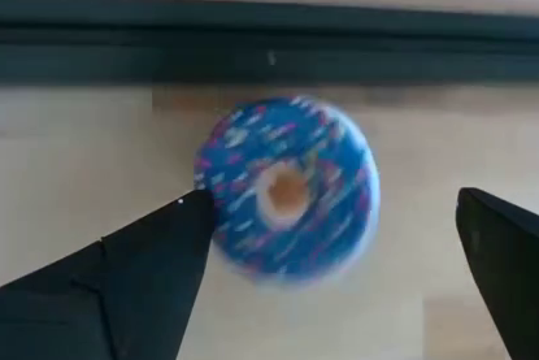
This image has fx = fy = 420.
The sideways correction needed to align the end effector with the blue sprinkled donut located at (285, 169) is 14 millimetres left.
